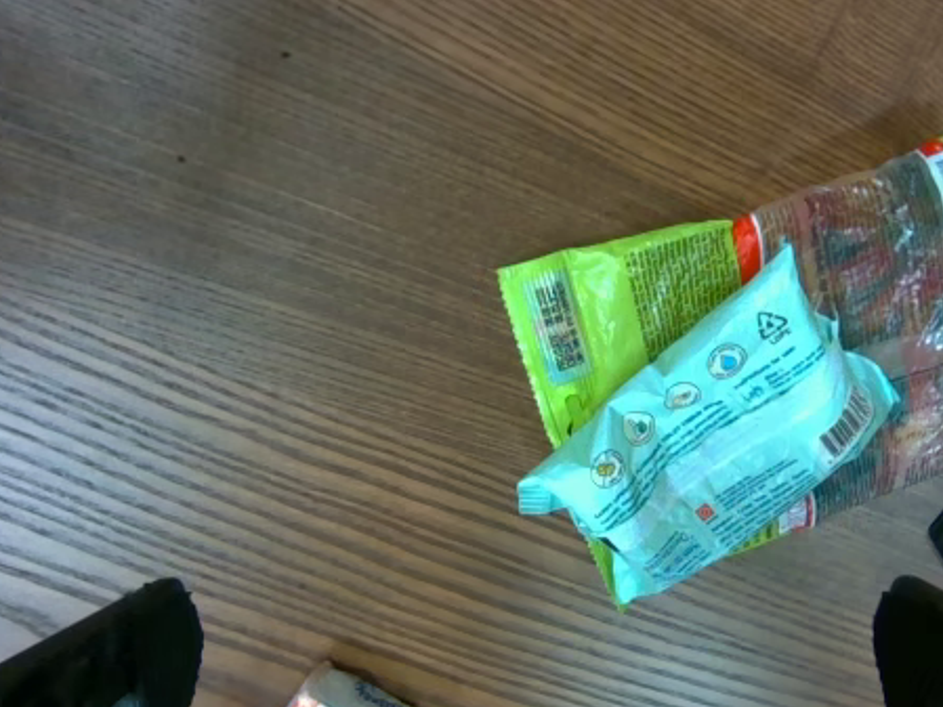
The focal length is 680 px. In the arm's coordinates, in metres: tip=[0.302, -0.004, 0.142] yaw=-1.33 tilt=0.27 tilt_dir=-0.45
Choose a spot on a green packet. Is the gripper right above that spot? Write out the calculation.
Green packet: pixel (603, 301)
Going straight down, the gripper lands at: (465, 361)
Error right in the image ≈ 0.047 m
Error up in the image ≈ 0.023 m
Image right, in the arm's axes = (cos(yaw), sin(yaw)) = (cos(-1.33), sin(-1.33)) = (0.238, -0.971)
Image up, in the arm's axes = (-sin(yaw), cos(yaw)) = (0.971, 0.238)
Move = error right × image right + error up × image up = 0.047 × (0.238, -0.971) + 0.023 × (0.971, 0.238) = (0.034, -0.040) m
New position = tip + move = (0.302, -0.004) + (0.034, -0.040) = (0.336, -0.044) m
Distance to move = √(0.034² + (-0.040)²) = 0.052 m
Lined up (within 0.02 m)? 0.052 ≥ 0.02, so no
